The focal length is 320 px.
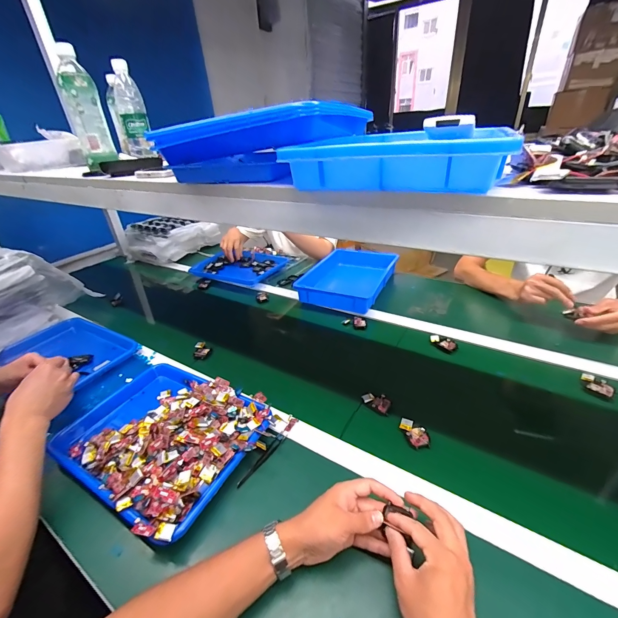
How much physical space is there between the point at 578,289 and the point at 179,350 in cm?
134.4

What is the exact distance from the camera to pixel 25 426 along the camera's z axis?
0.459 metres

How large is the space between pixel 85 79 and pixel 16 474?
0.668 m

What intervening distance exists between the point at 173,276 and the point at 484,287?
1144mm

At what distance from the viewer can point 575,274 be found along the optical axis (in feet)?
3.054

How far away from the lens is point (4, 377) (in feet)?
2.057

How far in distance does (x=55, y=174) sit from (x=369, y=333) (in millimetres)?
925

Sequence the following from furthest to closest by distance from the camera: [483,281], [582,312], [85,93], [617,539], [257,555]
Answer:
1. [483,281]
2. [582,312]
3. [85,93]
4. [617,539]
5. [257,555]

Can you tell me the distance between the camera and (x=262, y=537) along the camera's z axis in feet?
1.221

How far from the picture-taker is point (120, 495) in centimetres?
44.6

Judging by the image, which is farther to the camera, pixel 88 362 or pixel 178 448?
pixel 88 362

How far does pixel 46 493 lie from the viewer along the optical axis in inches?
18.48

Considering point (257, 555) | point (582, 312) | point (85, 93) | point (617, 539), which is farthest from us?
point (582, 312)

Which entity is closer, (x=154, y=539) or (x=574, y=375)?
(x=154, y=539)

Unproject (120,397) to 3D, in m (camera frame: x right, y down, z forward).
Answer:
(-0.383, 0.179, 0.638)

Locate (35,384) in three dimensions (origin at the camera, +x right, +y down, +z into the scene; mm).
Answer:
(-439, 121, 507)

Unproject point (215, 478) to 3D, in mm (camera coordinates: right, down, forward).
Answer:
(-139, 253, 468)

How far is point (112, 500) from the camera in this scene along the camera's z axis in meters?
0.445

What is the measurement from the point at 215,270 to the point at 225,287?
12.5cm

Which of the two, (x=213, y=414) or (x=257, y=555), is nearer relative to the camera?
(x=257, y=555)

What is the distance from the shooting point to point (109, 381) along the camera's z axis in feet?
2.333

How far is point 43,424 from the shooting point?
47.8cm

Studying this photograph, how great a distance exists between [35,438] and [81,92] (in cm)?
59.4
